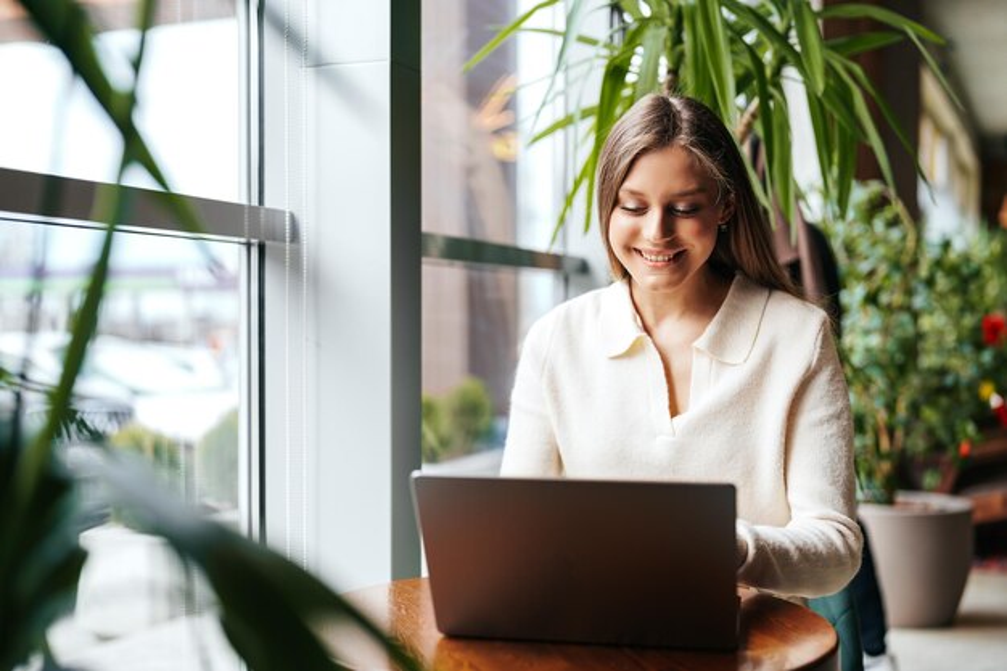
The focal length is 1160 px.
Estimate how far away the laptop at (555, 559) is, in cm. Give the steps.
Endpoints: (423, 555), (735, 568)
Physical size ≈ 31.3 cm
Apparent size = √((735 - 423)² + (568 - 555)²) = 312 px
Depth = focal length · physical size / apparent size = 1160 · 31.3 / 312 = 116.4 cm
